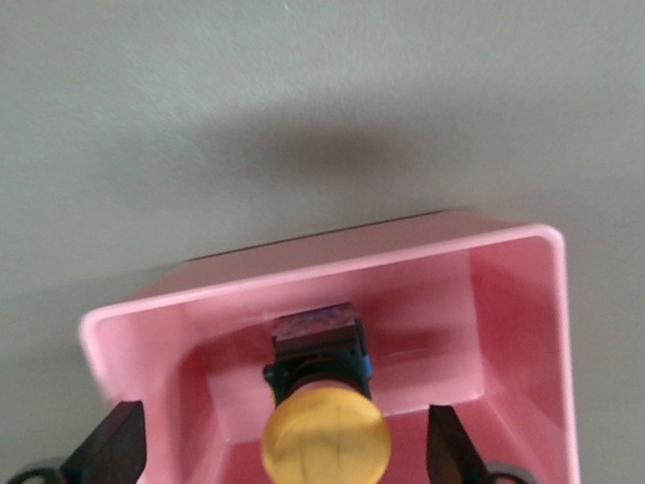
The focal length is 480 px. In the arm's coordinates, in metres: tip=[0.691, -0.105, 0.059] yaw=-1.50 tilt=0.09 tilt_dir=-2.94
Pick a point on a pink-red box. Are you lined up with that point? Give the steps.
Pink-red box: pixel (459, 295)
Spot straight below the gripper: (290, 417)
Gap right in the picture: about 0.075 m
Gap up in the picture: about 0.022 m
Picture right, in the arm's axes = (cos(yaw), sin(yaw)) = (cos(-1.50), sin(-1.50)) = (0.071, -0.997)
Picture up, in the arm's axes = (-sin(yaw), cos(yaw)) = (0.997, 0.071)
Move = gap right * picture right + gap up * picture up = 0.075 * (0.071, -0.997) + 0.022 * (0.997, 0.071) = (0.027, -0.073) m
Goal = tip + move = (0.691, -0.105) + (0.027, -0.073) = (0.718, -0.178) m
Distance to move = sqrt(0.027^2 + (-0.073)^2) = 0.078 m
Lined up (within 0.02 m)? 0.078 >= 0.02, so no
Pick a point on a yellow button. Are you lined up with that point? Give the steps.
Yellow button: pixel (326, 442)
Spot straight below the gripper: (290, 417)
Gap right in the picture: about 0.011 m
Gap up in the picture: about 0.004 m
Picture right, in the arm's axes = (cos(yaw), sin(yaw)) = (cos(-1.50), sin(-1.50)) = (0.071, -0.997)
Picture up, in the arm's axes = (-sin(yaw), cos(yaw)) = (0.997, 0.071)
Move = gap right * picture right + gap up * picture up = 0.011 * (0.071, -0.997) + 0.004 * (0.997, 0.071) = (0.005, -0.011) m
Goal = tip + move = (0.691, -0.105) + (0.005, -0.011) = (0.696, -0.116) m
Distance to move = sqrt(0.005^2 + (-0.011)^2) = 0.012 m
Lined up (within 0.02 m)? 0.012 < 0.02, so yes
